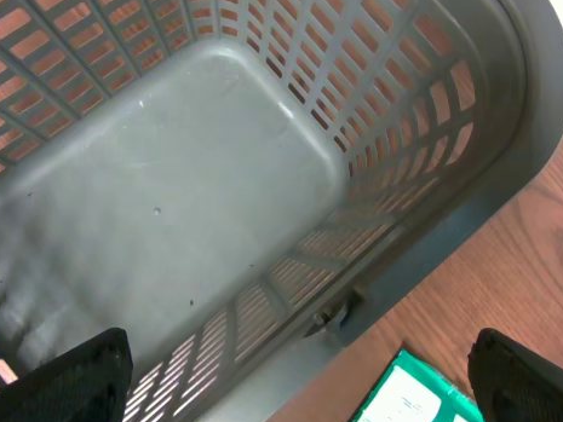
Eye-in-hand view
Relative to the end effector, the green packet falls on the right.
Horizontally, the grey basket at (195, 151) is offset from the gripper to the left.
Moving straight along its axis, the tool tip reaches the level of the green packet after 209 millimetres.
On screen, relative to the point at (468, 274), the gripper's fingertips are lower.
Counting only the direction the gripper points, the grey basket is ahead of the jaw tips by 331 millimetres.
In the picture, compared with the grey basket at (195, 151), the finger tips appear lower.
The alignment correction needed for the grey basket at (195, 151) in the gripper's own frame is 110 millimetres left and 55 millimetres down.
